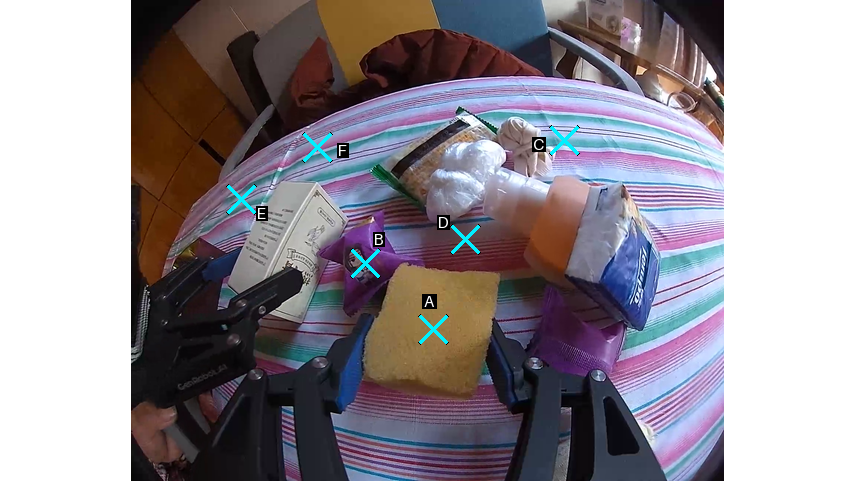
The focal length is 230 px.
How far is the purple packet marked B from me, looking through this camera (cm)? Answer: 12.9
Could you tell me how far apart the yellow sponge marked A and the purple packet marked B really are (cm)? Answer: 5.6
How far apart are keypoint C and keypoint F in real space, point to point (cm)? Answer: 30.2
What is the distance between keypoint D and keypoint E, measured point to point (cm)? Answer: 37.9
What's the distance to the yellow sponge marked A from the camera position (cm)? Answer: 10.1
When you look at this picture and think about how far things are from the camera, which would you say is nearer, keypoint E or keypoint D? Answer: keypoint D
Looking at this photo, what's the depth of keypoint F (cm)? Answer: 26.2
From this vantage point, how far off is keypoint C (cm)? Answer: 17.1
